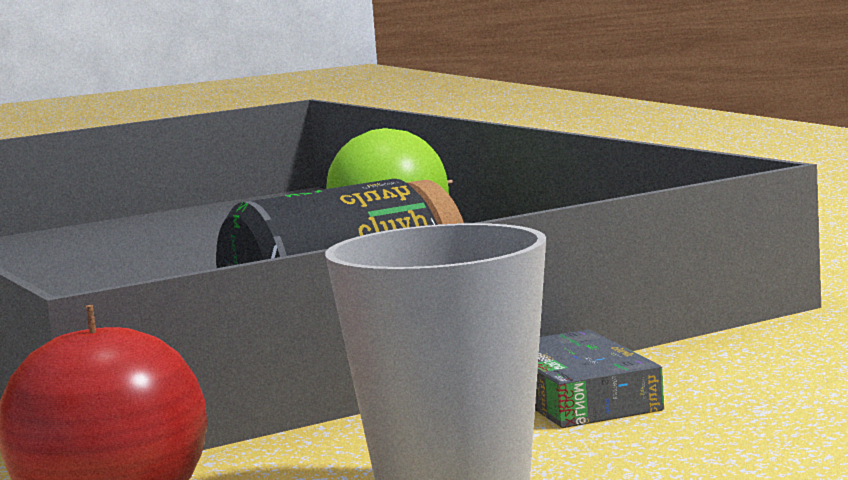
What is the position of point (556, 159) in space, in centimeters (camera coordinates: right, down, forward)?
(8.3, -5.1, 104.8)

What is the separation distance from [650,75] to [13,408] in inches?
123.29

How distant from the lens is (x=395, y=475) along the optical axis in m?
0.598

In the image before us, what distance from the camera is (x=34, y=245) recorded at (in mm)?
1200

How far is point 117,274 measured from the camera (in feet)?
3.514

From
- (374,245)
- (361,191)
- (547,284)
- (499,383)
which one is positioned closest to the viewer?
(499,383)

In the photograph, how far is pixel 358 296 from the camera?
1.906 feet

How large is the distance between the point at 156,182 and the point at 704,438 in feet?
2.379

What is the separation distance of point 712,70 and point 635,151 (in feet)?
9.012

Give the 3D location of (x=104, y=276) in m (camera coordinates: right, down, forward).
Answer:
(-0.205, 0.023, 1.068)

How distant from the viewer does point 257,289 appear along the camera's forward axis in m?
0.702

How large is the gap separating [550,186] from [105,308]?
44.5cm

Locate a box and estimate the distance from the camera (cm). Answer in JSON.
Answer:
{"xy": [594, 380], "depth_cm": 69.2}

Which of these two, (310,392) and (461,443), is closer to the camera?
(461,443)

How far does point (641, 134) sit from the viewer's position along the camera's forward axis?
61.36 inches

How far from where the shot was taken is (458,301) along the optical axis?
0.570 meters

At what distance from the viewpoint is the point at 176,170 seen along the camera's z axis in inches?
51.56

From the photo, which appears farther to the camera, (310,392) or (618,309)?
(618,309)
